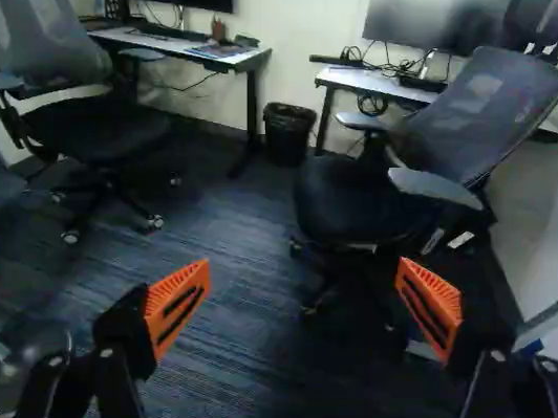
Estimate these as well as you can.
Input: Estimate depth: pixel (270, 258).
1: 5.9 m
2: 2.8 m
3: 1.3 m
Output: 3
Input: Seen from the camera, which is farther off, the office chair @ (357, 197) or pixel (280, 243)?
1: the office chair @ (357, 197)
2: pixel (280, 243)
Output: 2
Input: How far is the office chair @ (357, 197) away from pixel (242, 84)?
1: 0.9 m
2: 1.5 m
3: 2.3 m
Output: 2
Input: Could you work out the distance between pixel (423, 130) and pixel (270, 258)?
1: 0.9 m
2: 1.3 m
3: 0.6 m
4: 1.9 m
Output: 1
